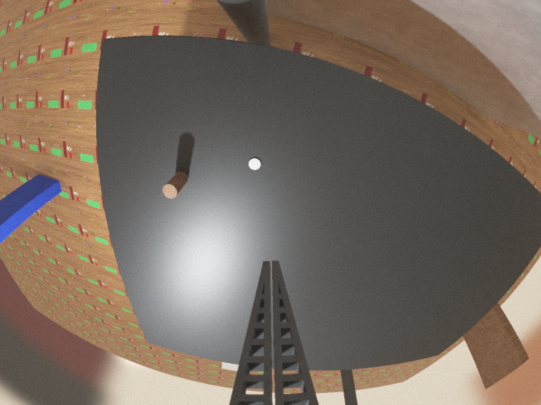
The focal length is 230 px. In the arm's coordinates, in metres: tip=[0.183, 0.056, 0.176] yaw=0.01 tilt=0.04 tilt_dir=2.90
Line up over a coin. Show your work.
Coin: at (255, 163)
Spot straight below the gripper: (274, 154)
Gap right in the image ≈ -0.031 m
Gap up in the image ≈ -0.015 m
Image right, in the arm's axes = (cos(yaw), sin(yaw)) = (cos(0.01), sin(0.01)) = (1.000, 0.010)
Image up, in the arm's axes = (-sin(yaw), cos(yaw)) = (-0.010, 1.000)
Move = gap right * image right + gap up * image up = -0.031 * (1.000, 0.010) + (-0.015) * (-0.010, 1.000) = (-0.031, -0.015) m
Target = tip + move = (0.183, 0.056) + (-0.031, -0.015) = (0.152, 0.041) m
Length of the move = sqrt((-0.031)^2 + (-0.015)^2) = 0.034 m
Lined up before the move (within 0.02 m)? 0.034 >= 0.02, so no
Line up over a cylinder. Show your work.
Cylinder: at (175, 184)
Spot straight below the gripper: (274, 154)
Gap right in the image ≈ -0.151 m
Gap up in the image ≈ -0.030 m
Image right, in the arm's axes = (cos(yaw), sin(yaw)) = (cos(0.01), sin(0.01)) = (1.000, 0.010)
Image up, in the arm's axes = (-sin(yaw), cos(yaw)) = (-0.010, 1.000)
Move = gap right * image right + gap up * image up = -0.151 * (1.000, 0.010) + (-0.030) * (-0.010, 1.000) = (-0.151, -0.032) m
Target = tip + move = (0.183, 0.056) + (-0.151, -0.032) = (0.032, 0.024) m
Length of the move = sqrt((-0.151)^2 + (-0.032)^2) = 0.154 m
Lined up before the move (within 0.02 m)? 0.154 >= 0.02, so no
